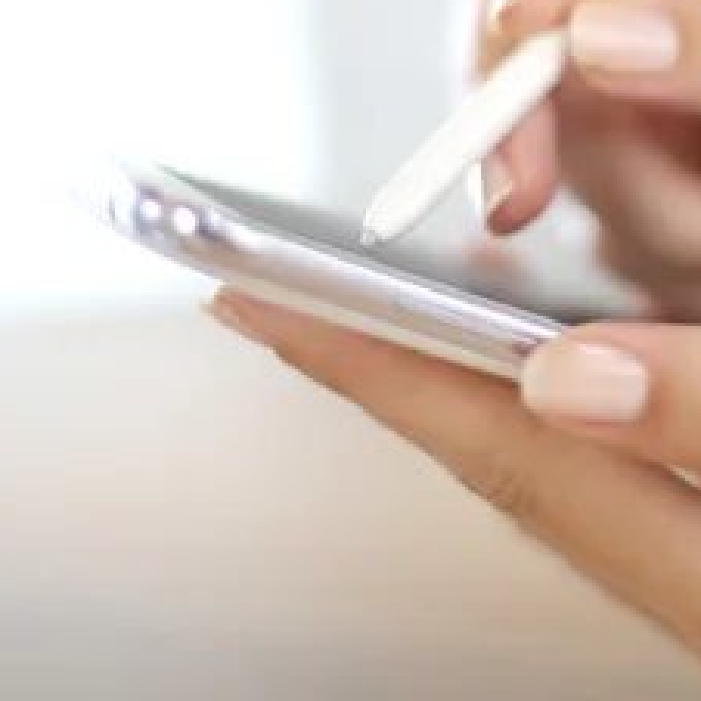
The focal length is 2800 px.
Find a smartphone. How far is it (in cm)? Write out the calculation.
Position in the image: (327, 271)
Edges: (91, 196), (618, 314)
Size in the image = sqrt((618 - 91)**2 + (314 - 196)**2) = 540 px
True size ~ 8.5 cm
Distance from the camera = focal length * true size / size in the image = 2800 * 8.5 / 540 = 44.1 cm
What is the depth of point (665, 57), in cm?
55.4
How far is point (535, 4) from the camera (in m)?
0.560
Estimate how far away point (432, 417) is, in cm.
47.2
